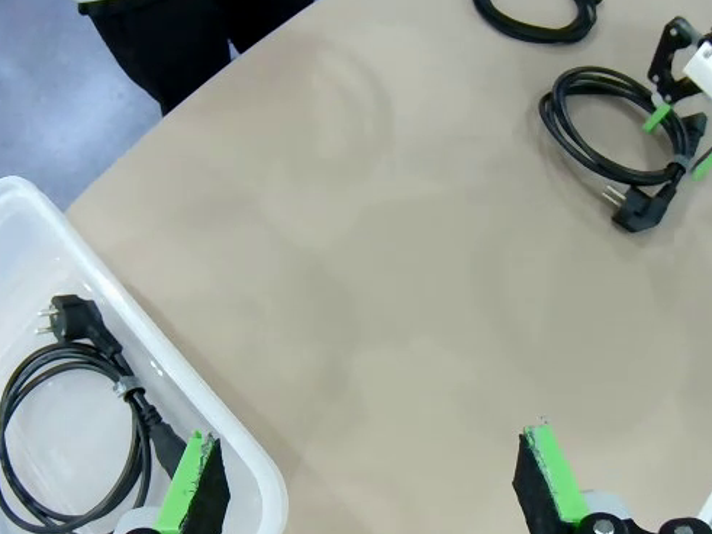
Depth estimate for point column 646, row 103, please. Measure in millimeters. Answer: 462mm.
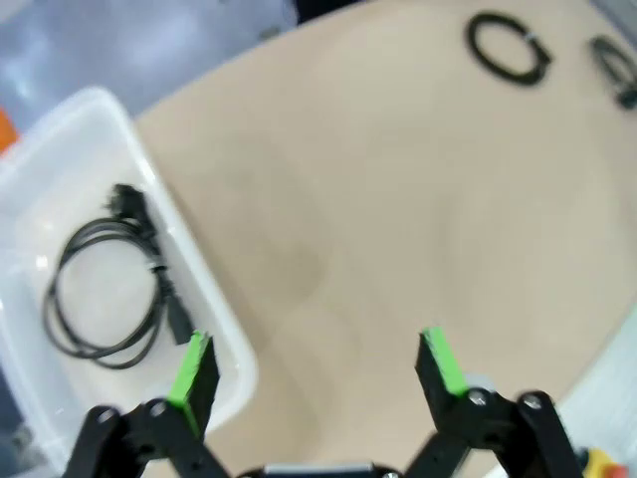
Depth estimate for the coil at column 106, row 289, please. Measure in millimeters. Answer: 347mm.
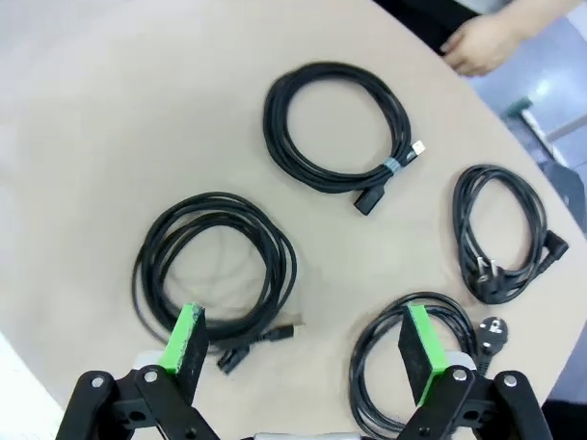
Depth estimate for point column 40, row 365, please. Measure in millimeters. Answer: 266mm.
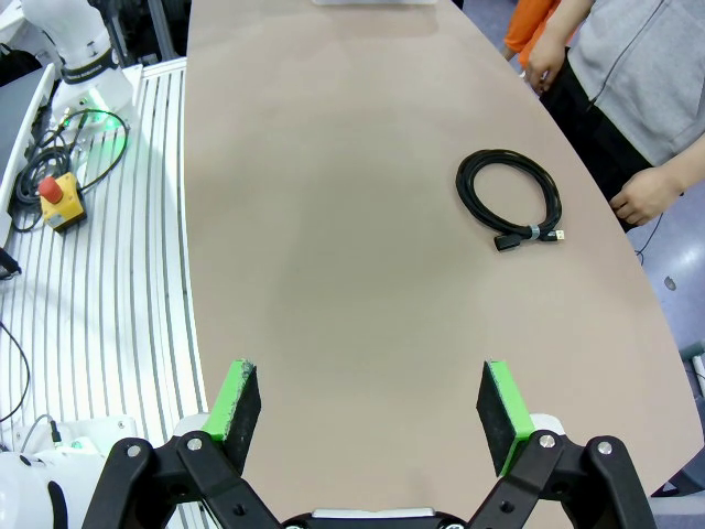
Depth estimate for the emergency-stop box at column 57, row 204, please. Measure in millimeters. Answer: 557mm.
